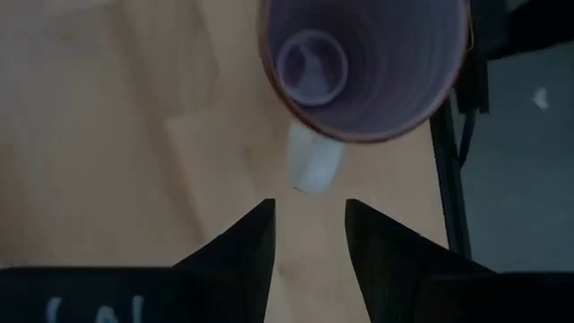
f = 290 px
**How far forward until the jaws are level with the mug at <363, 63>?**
9.9 centimetres

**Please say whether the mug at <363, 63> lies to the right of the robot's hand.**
yes

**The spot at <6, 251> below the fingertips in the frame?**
yes

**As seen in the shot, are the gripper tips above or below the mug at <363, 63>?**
below

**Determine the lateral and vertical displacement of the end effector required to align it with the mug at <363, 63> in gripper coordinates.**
3.7 centimetres to the right; 5.3 centimetres up

